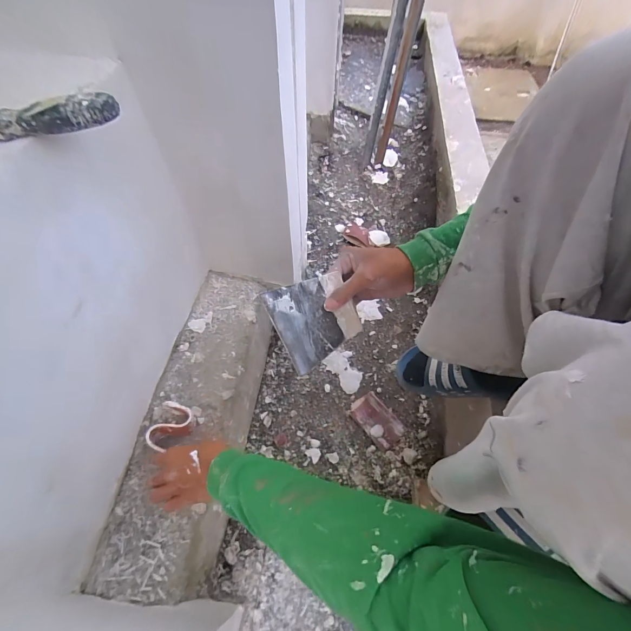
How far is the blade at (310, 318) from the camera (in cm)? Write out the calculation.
Edges: (271, 290), (309, 373)
True size ≈ 11.1 cm
Size in pixels = √((309 − 271)² + (373 − 290)²) = 91 px
Focal length ≈ 320 px
Distance = focal length × true size ÷ size in pixels = 320 × 11.1 ÷ 91 = 39.0 cm
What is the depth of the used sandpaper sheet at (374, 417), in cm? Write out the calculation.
Edges: (356, 400), (396, 444)
True size ≈ 14.2 cm
Size in pixels = √((396 − 356)² + (444 − 400)²) = 59 px
Distance = focal length × true size ÷ size in pixels = 320 × 14.2 ÷ 59 = 77.0 cm
